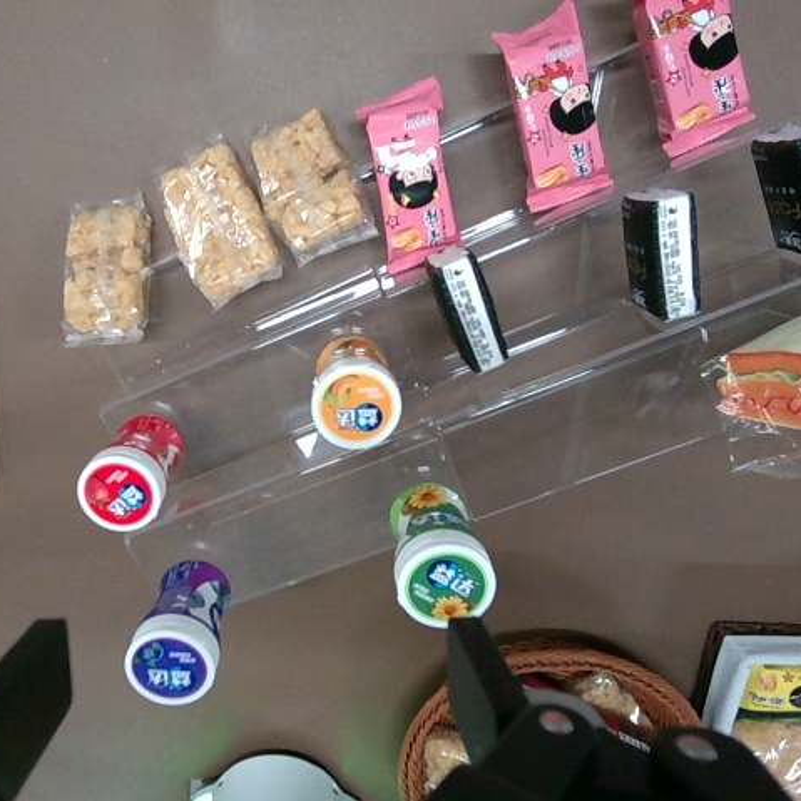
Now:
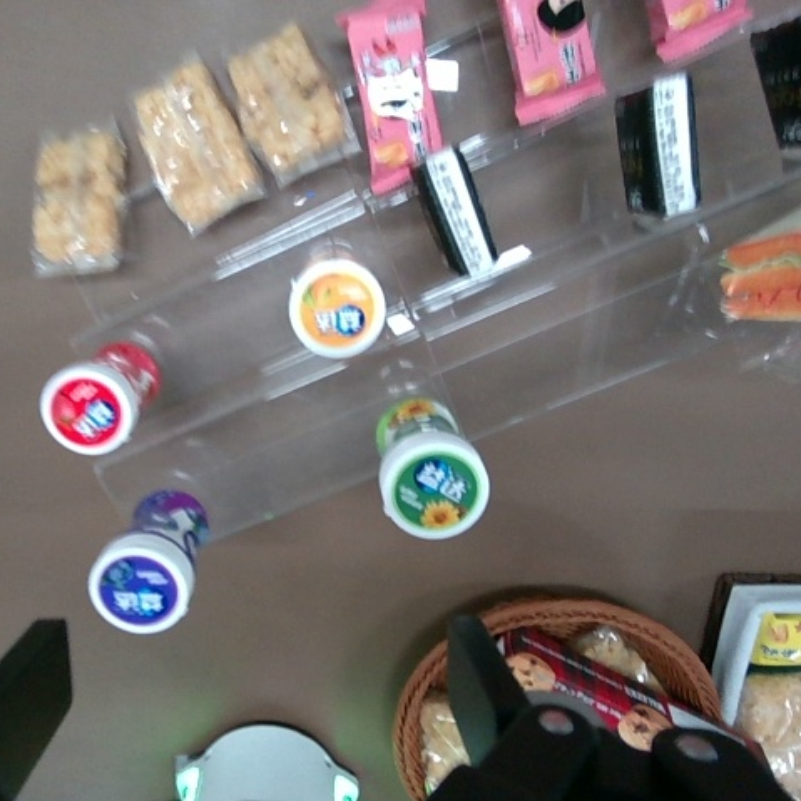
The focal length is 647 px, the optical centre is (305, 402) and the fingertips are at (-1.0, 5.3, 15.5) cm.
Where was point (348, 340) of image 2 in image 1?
[366, 434]
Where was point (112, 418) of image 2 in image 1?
[142, 499]
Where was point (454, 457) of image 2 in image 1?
[463, 558]
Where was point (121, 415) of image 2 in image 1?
[150, 497]
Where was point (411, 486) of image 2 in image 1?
[424, 583]
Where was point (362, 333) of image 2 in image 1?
[379, 428]
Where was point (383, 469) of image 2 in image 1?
[398, 562]
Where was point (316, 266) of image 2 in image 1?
[337, 368]
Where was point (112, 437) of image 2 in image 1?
[142, 516]
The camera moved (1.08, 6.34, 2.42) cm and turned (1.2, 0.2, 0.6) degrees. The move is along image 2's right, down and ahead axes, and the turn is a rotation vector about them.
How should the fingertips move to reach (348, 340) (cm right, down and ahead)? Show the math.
Same point in image 1: (366, 434)
Lens distortion: small
With the camera's turn undone = (366, 434) rotated by (-1.2, -0.2, -0.6) degrees = (364, 447)
Shift in y = 447 - 340 = 107 px
Pixels from centre = 447 - 402 = 45 px
Depth = (focal length · move down - pixels from centre · move ahead) / shift = (647 · 6.34 - 45 · 2.42) / 107 = (4101.98 - 108.9) / 107 = 3993.08 / 107 = 37.3 cm
Right of the camera = (x - centre x) · depth / focal length = (348 - 305) · 37.3 / 647 = 2.5 cm
Down from the camera = (y - centre y) · depth / focal length = (340 - 402) · 37.3 / 647 = -3.6 cm
From the fingertips = (right, down, depth) - fingertips = (2.5, -3.6, 37.3) - (-1.0, 5.3, 15.5) = (3.5, -8.9, 21.8) cm
Would closing now pinch that exact spot? no
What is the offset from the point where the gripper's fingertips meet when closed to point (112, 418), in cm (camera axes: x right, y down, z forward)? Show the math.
Same point in image 1: (142, 499)
Lens distortion: small
With the camera's turn undone = (142, 499) rotated by (-1.2, -0.2, -0.6) degrees = (140, 515)
Shift in y = 515 - 418 = 97 px
Pixels from centre = 515 - 402 = 113 px
Depth = (focal length · move down - pixels from centre · move ahead) / shift = (647 · 6.34 - 113 · 2.42) / 97 = (4101.98 - 273.46) / 97 = 3828.52 / 97 = 39.5 cm
Right of the camera = (x - centre x) · depth / focal length = (112 - 305) · 39.5 / 647 = -11.8 cm
Down from the camera = (y - centre y) · depth / focal length = (418 - 402) · 39.5 / 647 = 1.0 cm
From the fingertips = (right, down, depth) - fingertips = (-11.8, 1.0, 39.5) - (-1.0, 5.3, 15.5) = (-10.8, -4.3, 24.0) cm
Would closing now pinch that exact spot? no
